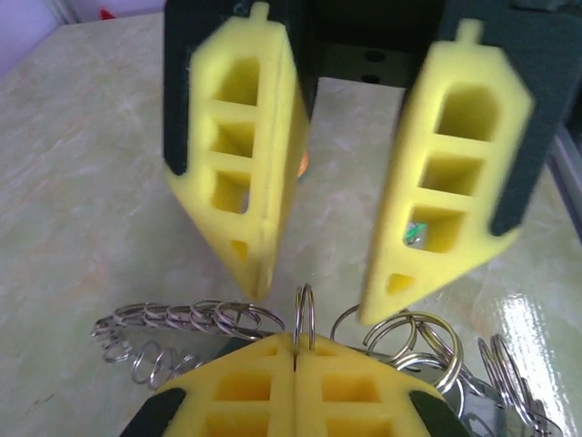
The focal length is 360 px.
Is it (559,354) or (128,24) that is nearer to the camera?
(559,354)

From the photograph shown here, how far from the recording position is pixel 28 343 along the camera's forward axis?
251 millimetres

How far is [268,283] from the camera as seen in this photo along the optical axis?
3.52 inches

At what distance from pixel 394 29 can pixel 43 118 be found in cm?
50.3

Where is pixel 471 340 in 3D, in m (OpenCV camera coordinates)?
(0.103, 0.070, 0.202)

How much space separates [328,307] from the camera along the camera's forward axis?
0.230 m

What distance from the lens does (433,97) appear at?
0.067 m

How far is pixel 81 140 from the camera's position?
40.5cm

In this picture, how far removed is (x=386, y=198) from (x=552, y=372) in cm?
18.2

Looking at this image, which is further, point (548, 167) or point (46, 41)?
point (46, 41)

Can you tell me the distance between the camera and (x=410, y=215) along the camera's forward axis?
81 mm

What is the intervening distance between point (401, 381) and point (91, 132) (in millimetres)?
448

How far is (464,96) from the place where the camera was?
0.069m

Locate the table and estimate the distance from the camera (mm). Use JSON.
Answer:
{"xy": [136, 218], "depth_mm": 311}

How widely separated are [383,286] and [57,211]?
353 mm

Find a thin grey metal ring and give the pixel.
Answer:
(305, 314)

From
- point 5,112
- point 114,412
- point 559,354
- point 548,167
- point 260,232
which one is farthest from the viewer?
point 5,112

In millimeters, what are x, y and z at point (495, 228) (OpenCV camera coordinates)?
(41, 2, 71)

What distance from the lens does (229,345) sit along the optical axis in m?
0.215
